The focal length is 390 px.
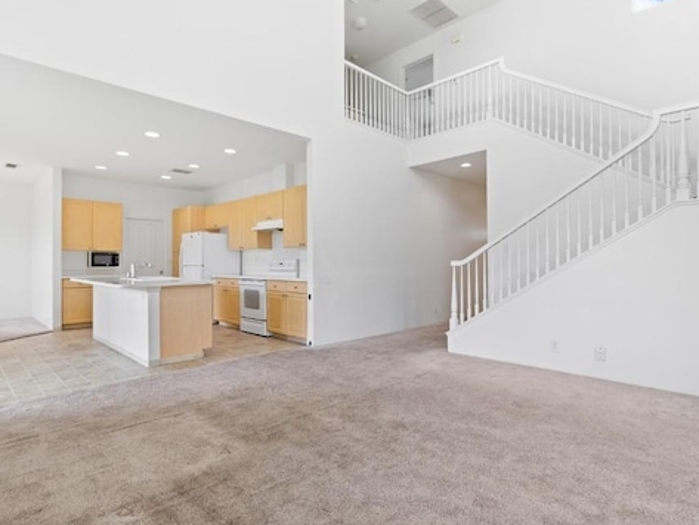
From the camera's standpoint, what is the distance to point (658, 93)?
212 inches

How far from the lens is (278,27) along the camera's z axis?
4.93 m

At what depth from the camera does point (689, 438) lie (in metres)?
2.47

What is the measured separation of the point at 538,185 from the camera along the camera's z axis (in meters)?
5.23

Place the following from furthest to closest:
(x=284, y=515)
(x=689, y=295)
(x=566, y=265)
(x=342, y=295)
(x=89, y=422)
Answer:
1. (x=342, y=295)
2. (x=566, y=265)
3. (x=689, y=295)
4. (x=89, y=422)
5. (x=284, y=515)

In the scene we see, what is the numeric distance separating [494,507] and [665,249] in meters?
3.07

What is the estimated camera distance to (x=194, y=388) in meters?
3.53

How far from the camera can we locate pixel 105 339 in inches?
211

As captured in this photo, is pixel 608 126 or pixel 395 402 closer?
pixel 395 402

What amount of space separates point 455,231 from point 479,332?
10.9ft

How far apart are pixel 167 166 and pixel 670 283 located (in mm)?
7110

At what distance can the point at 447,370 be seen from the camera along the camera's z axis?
13.5 ft

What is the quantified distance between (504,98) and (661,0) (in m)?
2.36

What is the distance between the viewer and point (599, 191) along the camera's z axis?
477 centimetres

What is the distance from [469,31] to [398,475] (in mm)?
8030

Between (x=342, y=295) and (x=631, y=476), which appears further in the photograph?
(x=342, y=295)

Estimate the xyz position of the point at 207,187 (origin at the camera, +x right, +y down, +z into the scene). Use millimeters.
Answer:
(-3166, -1670, 8754)

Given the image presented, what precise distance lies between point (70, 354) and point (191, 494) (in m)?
4.03

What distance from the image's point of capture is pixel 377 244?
6.14 meters

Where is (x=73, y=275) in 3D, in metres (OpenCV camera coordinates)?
(-5.14, 0.26, 7.27)

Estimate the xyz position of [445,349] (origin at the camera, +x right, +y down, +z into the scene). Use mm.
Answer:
(1263, 1151, 5051)

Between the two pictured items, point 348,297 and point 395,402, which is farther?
point 348,297

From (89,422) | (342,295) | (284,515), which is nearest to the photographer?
(284,515)
